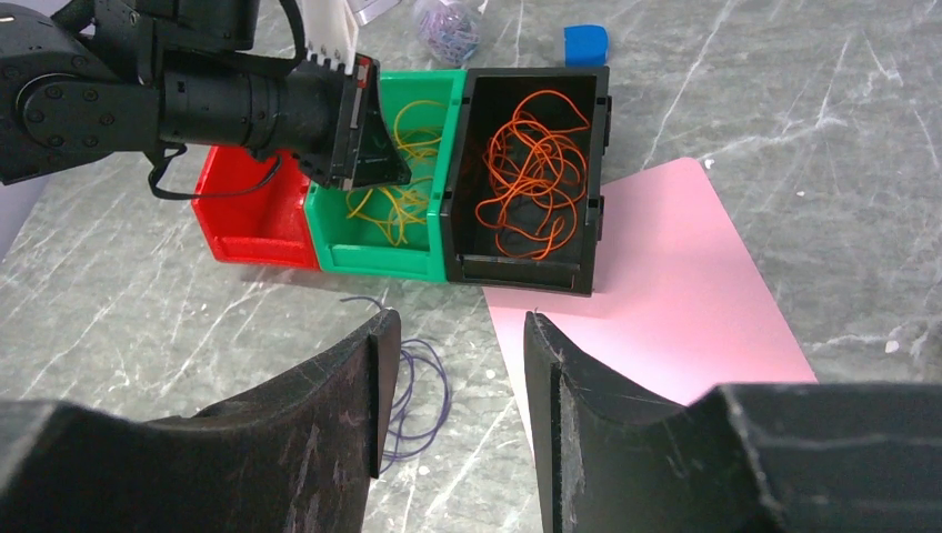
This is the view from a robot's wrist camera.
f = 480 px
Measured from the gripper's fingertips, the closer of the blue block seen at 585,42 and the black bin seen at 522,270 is the black bin.
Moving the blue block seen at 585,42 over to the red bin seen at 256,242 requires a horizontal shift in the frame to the left.
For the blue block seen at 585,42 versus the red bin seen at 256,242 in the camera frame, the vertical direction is up.
